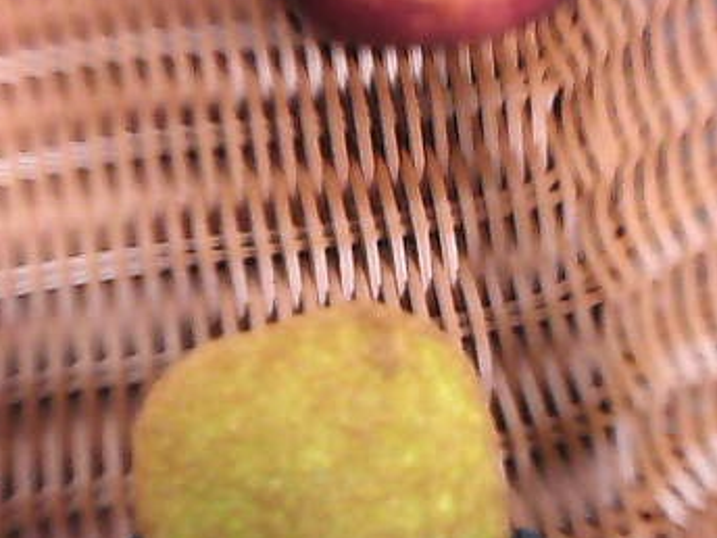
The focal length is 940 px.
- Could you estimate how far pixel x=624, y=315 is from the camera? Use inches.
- 7.3 inches
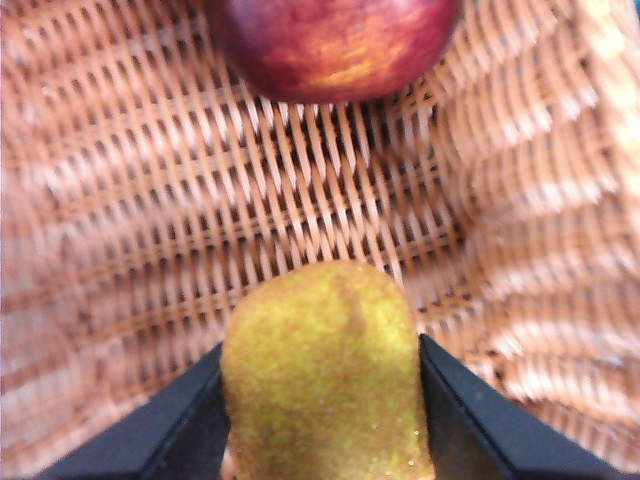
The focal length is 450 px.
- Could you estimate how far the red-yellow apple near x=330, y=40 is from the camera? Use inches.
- 4.1 inches
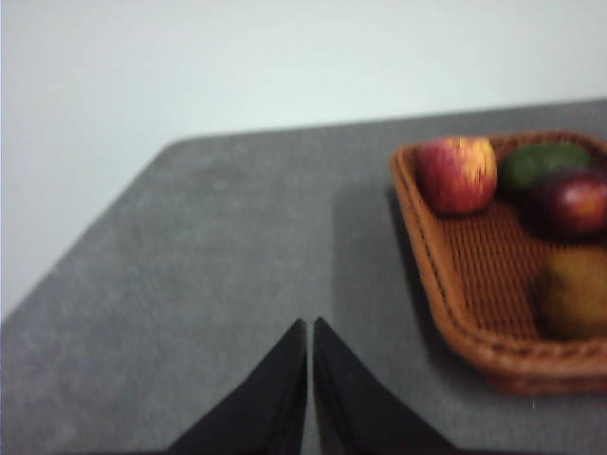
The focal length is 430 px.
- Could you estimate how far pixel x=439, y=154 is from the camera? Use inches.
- 15.2 inches
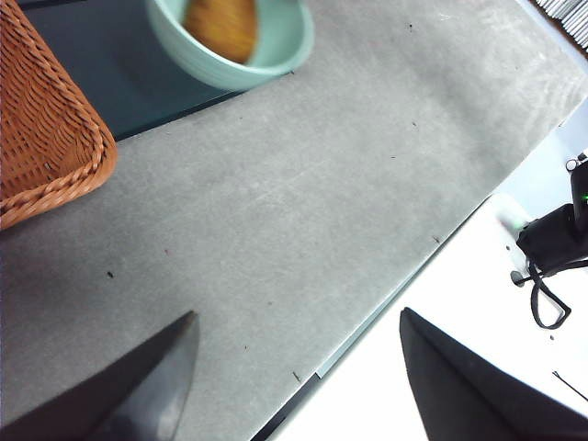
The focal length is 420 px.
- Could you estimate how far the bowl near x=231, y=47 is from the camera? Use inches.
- 15.6 inches
